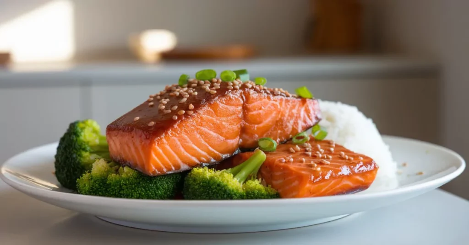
Longest side of the glazed salmon fillet near (205,124) — how long? (Unit: meters)
0.119 metres
Which is the more faraway one, the scoop of white rice or the glazed salmon fillet near (205,124)?
the scoop of white rice
